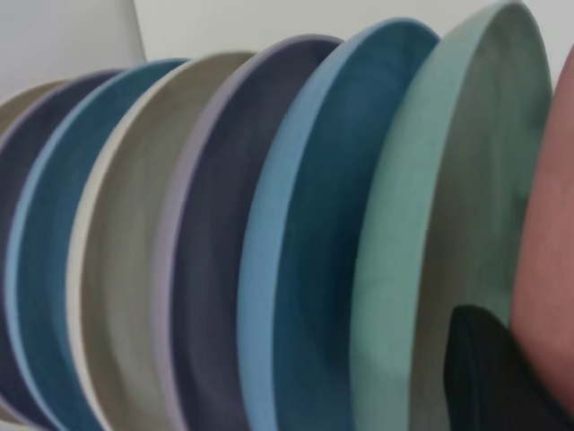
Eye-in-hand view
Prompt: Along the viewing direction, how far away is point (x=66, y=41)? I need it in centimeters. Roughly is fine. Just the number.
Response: 42

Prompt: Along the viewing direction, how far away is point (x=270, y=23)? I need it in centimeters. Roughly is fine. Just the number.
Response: 36

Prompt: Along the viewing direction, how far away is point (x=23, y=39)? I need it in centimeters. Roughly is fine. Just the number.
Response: 41

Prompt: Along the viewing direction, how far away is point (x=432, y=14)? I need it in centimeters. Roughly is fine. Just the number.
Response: 31

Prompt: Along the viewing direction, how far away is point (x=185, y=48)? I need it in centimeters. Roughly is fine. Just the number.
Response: 39

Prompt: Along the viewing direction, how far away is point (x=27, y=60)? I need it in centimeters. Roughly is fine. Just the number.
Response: 41

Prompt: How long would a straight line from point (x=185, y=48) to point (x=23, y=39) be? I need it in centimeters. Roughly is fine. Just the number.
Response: 12

